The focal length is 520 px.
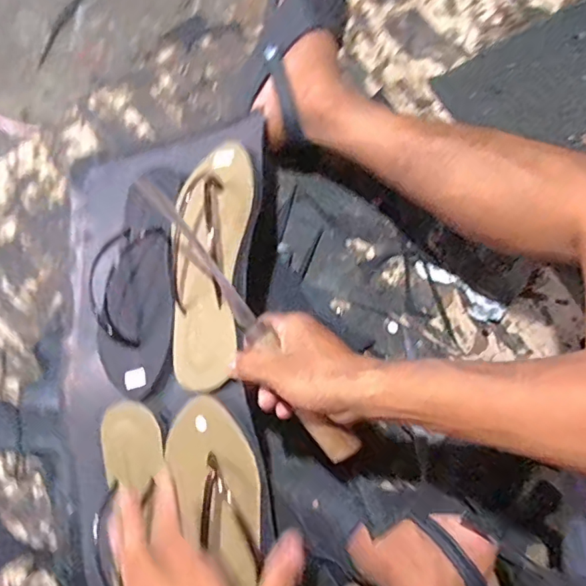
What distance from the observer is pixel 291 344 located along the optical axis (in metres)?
0.429

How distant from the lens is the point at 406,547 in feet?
1.515

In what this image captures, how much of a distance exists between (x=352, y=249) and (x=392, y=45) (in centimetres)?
27.2

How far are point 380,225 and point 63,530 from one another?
0.487 m

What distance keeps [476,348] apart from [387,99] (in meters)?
0.325

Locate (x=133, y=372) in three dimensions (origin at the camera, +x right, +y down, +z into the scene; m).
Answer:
(-0.159, 0.079, 0.515)

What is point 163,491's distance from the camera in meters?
0.378

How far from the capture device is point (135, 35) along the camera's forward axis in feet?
2.236

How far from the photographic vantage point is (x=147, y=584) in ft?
1.180

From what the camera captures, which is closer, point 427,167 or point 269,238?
point 427,167

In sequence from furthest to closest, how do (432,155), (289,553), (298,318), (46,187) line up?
(46,187), (432,155), (298,318), (289,553)

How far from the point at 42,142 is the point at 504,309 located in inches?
23.37

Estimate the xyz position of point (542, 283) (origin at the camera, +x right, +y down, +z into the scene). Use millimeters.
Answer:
(280, -10, 581)

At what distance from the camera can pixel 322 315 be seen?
0.602 m

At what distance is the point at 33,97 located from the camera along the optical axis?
66.4 centimetres

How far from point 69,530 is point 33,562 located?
55 millimetres

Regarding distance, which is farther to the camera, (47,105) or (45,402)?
(47,105)

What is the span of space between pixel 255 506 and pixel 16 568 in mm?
296

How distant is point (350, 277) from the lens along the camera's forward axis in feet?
2.013

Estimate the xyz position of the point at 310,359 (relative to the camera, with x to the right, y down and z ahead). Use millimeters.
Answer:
(14, 53, 411)

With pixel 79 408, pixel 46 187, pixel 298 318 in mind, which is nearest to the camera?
pixel 298 318

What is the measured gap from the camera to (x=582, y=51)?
64.5cm

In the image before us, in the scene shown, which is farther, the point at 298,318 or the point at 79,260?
the point at 79,260
